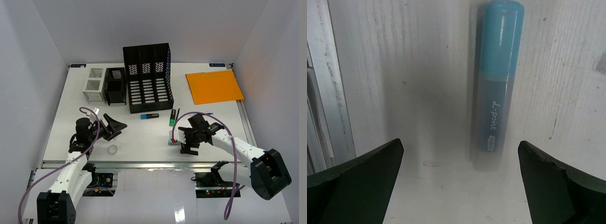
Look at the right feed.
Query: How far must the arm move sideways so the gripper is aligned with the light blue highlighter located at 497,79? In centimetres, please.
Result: 2.5 cm to the right
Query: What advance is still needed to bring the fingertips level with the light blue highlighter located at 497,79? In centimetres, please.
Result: ~2.8 cm
